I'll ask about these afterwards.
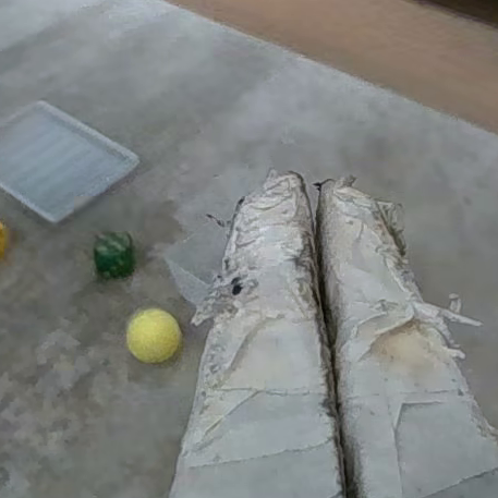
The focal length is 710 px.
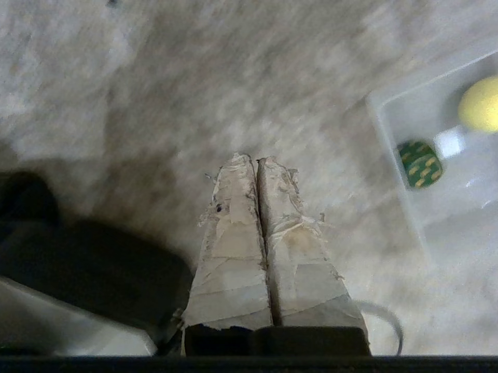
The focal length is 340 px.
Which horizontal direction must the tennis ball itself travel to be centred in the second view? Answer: Left
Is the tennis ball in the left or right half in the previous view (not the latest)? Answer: Left
